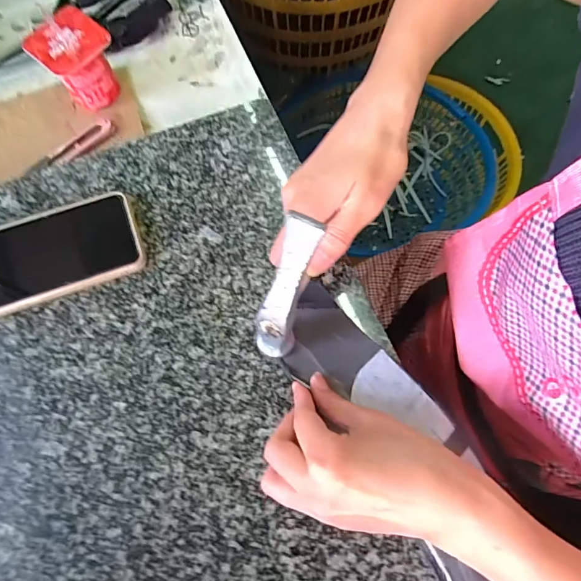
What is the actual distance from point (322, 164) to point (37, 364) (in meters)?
0.271

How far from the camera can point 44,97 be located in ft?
1.448

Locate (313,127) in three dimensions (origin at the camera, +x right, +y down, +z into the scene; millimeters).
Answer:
(58, -416, 1078)

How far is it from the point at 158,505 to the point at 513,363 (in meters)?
0.286

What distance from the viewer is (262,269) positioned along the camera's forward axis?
0.363 m

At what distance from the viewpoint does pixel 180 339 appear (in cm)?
34.1

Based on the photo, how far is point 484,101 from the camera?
1062 millimetres

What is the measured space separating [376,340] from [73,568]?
274mm

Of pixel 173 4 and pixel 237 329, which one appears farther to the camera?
pixel 173 4

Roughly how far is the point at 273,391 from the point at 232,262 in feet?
0.378

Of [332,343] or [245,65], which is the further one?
[245,65]

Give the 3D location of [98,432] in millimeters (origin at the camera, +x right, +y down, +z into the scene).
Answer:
(-147, 109, 315)

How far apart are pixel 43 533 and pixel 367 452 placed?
238mm

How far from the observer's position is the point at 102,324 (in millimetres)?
343

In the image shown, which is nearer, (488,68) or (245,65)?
(245,65)

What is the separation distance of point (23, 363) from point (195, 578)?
8.22 inches

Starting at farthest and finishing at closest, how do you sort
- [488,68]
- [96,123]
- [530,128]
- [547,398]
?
[530,128], [488,68], [96,123], [547,398]

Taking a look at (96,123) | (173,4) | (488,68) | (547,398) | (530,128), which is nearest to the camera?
(547,398)

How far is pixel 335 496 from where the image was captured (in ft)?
0.792

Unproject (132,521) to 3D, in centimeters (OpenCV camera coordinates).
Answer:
(-11.4, 16.6, 29.5)

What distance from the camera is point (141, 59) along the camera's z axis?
45.5cm

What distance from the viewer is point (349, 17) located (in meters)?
0.672

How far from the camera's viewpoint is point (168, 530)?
29.4 cm
